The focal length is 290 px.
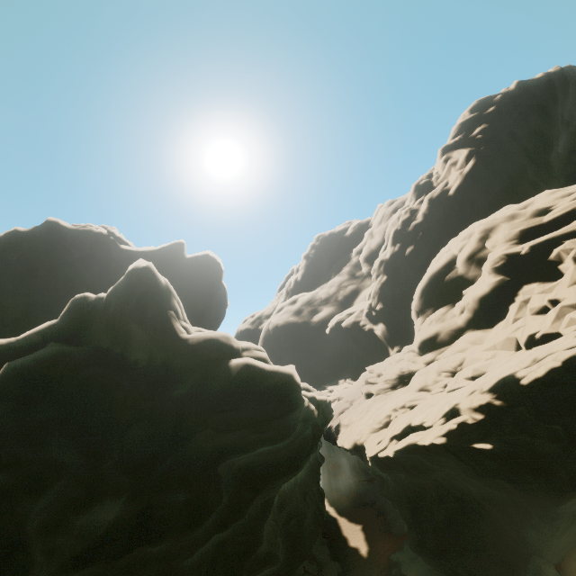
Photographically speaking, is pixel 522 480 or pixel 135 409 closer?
pixel 135 409

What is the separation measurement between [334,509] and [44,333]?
39716mm

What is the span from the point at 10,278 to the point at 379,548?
47215 mm

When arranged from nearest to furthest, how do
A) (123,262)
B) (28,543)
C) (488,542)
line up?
1. (28,543)
2. (488,542)
3. (123,262)

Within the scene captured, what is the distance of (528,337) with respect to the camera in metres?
16.5

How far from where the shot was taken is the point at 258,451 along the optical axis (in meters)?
8.84

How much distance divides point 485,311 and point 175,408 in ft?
76.4

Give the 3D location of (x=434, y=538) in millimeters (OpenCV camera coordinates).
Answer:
(8411, 14415, 16562)

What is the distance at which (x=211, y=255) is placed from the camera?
44.9m

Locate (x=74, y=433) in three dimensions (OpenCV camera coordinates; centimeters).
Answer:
(-506, 344, 682)

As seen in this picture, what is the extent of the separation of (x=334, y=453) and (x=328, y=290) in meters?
43.2

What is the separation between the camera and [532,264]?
1877cm

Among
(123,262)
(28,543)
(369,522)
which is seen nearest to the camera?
(28,543)

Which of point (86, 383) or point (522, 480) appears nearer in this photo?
point (86, 383)

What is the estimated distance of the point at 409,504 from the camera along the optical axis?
58.0ft

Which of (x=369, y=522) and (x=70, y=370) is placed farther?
(x=369, y=522)

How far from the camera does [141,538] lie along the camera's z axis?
6.43 meters

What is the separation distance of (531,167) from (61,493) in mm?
55465

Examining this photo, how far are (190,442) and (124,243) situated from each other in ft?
145

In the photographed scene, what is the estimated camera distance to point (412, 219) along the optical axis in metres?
48.3

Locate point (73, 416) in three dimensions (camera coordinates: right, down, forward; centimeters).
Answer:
(-513, 307, 688)

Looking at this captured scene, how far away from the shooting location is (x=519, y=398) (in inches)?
432

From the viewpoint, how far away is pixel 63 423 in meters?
6.75
